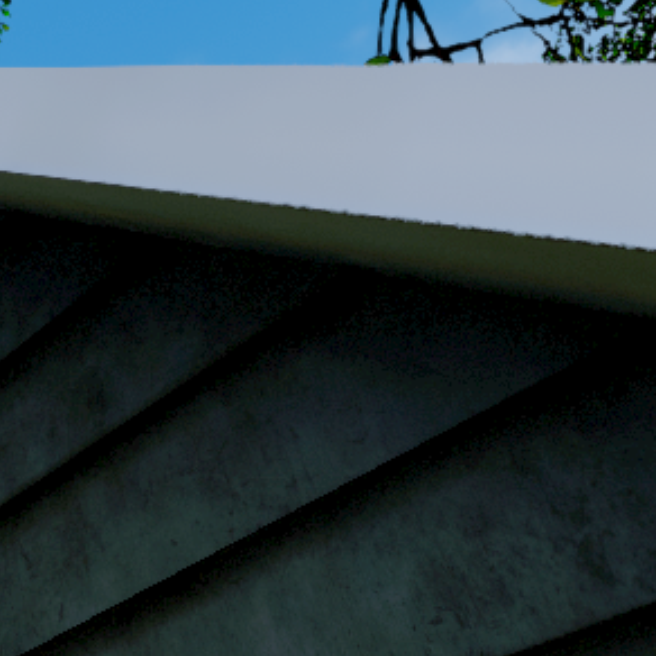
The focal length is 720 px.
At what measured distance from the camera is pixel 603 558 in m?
0.79

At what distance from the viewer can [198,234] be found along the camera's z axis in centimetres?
104

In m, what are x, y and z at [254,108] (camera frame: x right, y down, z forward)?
(-0.08, -0.22, 0.74)

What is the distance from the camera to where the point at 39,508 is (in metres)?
1.19

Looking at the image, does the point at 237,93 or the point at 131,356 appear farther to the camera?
the point at 131,356

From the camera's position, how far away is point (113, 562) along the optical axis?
1086mm

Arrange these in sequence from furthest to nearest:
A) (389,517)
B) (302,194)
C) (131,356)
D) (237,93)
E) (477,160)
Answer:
(131,356) → (389,517) → (237,93) → (302,194) → (477,160)

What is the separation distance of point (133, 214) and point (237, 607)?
1.88 feet

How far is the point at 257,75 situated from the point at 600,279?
390 mm

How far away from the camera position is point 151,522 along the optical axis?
3.51 ft

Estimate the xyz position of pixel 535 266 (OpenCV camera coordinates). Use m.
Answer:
(0.19, -0.06, 0.70)

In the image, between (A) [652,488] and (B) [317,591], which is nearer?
(A) [652,488]

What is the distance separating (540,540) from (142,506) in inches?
23.0

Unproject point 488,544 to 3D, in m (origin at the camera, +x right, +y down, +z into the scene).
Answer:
(0.18, 0.25, 0.85)

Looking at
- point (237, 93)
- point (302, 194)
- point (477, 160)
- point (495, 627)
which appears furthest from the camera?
point (495, 627)

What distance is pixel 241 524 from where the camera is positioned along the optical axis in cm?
99

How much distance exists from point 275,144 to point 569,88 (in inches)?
10.6

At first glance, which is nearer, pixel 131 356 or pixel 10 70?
pixel 10 70

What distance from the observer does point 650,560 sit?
77 centimetres

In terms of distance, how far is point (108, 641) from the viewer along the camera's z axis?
1077mm

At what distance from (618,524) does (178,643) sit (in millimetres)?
620

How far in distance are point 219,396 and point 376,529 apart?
1.01 ft

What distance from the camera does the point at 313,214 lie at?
2.33ft
